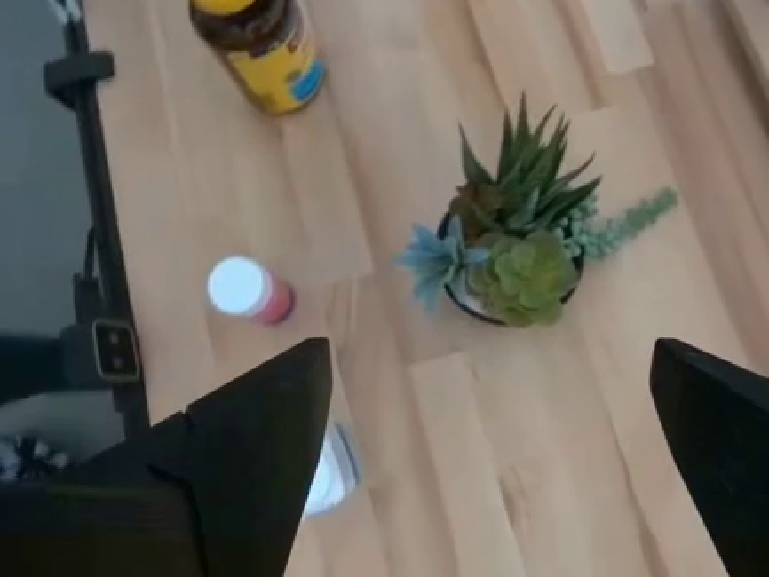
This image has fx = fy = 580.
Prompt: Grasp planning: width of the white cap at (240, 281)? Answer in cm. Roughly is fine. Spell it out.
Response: four centimetres

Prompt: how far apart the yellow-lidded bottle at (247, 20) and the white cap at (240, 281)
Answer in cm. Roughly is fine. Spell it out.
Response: eighteen centimetres

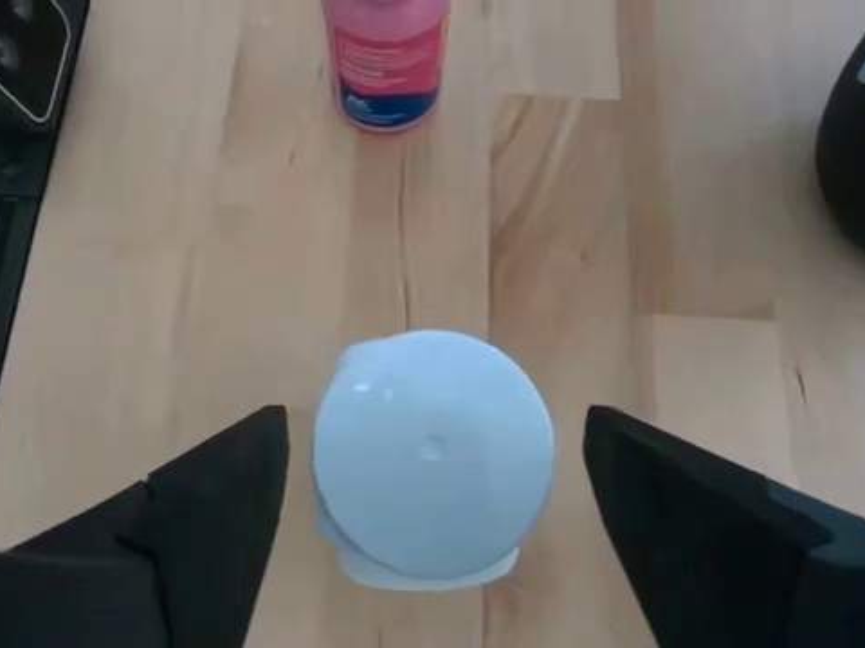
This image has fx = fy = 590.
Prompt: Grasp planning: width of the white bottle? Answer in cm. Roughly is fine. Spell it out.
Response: four centimetres

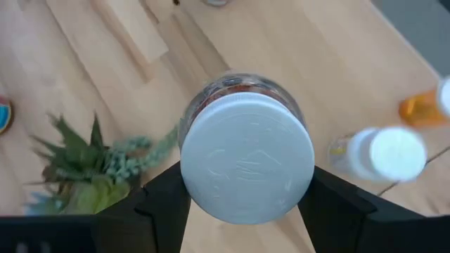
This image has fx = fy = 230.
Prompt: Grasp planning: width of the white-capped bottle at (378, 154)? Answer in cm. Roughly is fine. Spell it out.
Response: five centimetres

